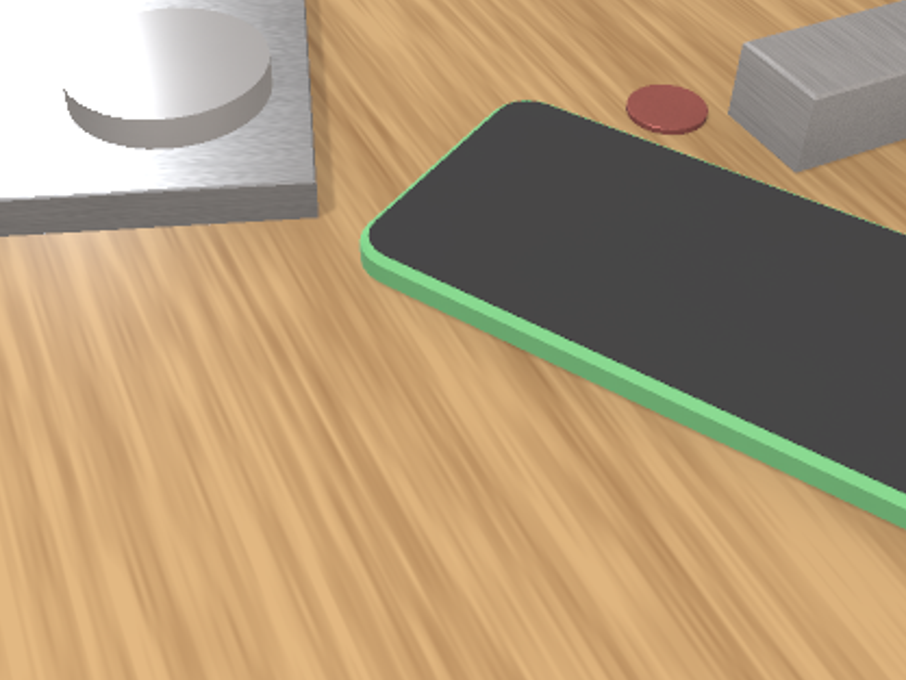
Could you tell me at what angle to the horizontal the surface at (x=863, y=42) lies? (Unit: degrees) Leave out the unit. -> 0
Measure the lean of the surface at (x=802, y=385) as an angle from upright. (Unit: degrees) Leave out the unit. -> 90
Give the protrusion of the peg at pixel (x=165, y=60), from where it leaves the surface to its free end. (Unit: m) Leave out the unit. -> 0.009
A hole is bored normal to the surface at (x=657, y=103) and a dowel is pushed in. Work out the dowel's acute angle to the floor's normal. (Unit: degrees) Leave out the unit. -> 0
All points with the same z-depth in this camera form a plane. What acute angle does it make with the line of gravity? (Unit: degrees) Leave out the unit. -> 45
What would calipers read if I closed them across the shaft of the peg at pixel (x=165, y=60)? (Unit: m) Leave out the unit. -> 0.053
